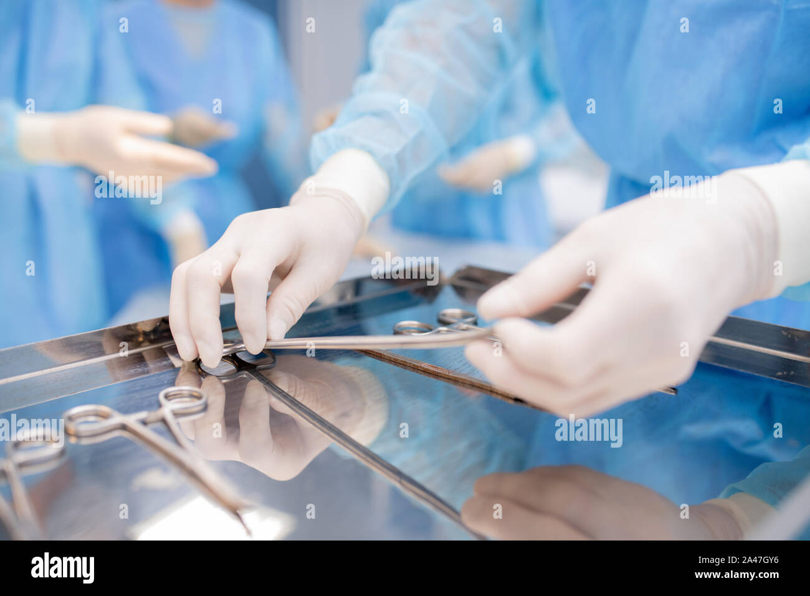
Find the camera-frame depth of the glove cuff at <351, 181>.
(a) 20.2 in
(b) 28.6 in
a
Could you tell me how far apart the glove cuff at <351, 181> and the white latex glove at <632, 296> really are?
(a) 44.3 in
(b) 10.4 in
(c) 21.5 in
b
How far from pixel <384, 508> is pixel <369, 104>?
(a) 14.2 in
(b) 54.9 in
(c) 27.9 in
a
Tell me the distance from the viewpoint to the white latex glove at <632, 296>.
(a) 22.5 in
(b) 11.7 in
b
